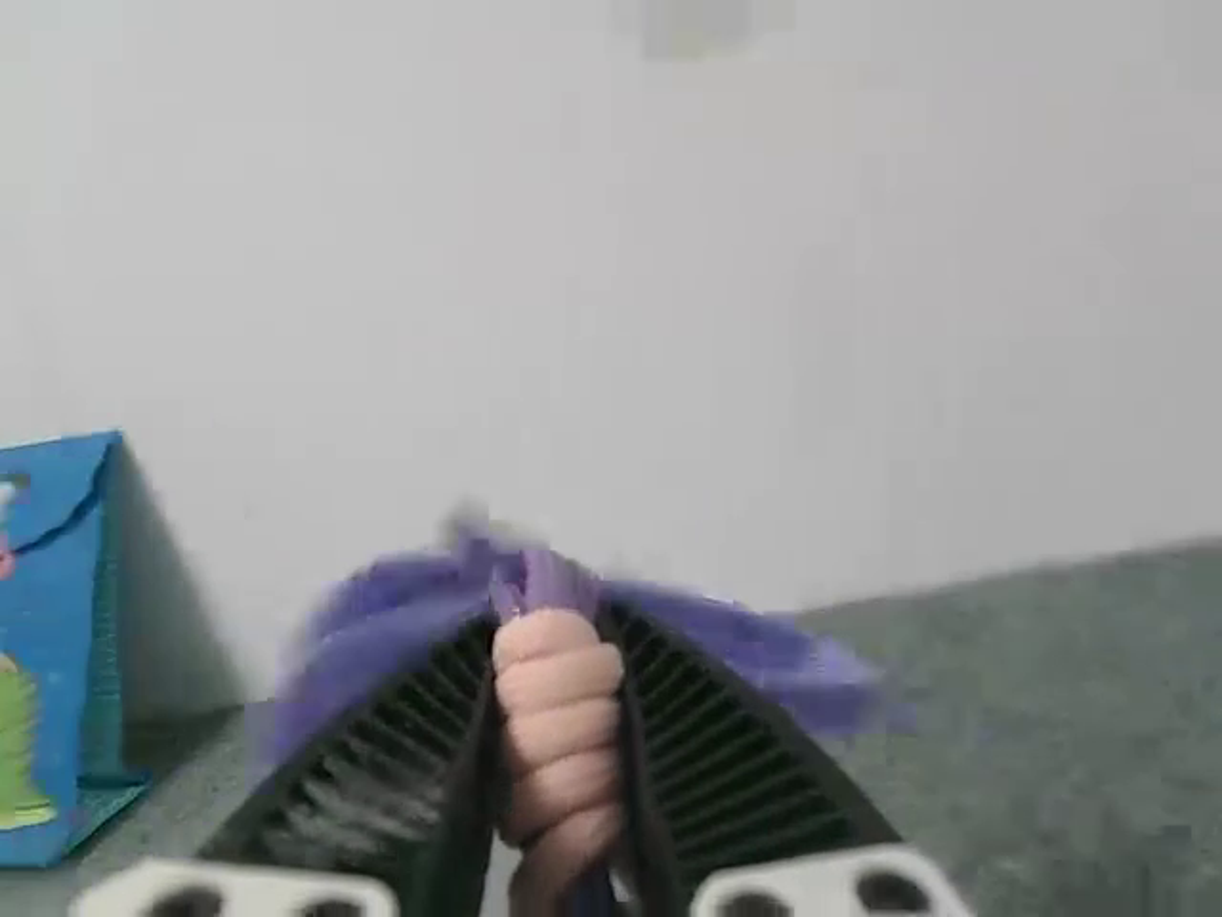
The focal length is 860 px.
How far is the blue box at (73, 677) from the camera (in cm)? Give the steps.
Actual size ≈ 25.0 cm
Edges: (73, 438), (73, 849)
Size in the image = 849 - 438 = 411 px
Depth = focal length · actual size / size in the image = 860 · 25.0 / 411 = 52.3 cm
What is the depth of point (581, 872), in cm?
9.7
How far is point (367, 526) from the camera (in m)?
0.546
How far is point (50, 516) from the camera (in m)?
0.543
